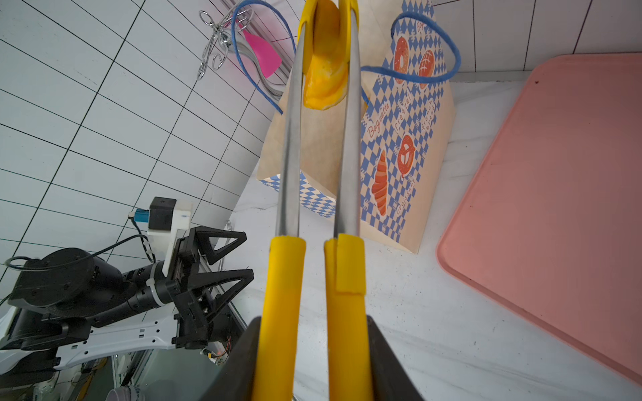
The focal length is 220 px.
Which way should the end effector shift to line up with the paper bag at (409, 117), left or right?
right
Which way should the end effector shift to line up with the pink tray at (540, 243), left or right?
right
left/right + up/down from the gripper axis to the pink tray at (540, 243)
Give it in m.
0.322 to the right and 0.104 down
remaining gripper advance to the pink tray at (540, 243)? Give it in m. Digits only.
0.200
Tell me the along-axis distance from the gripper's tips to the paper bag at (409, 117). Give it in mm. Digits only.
256
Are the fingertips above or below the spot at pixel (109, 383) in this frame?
above
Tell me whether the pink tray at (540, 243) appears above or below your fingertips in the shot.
above
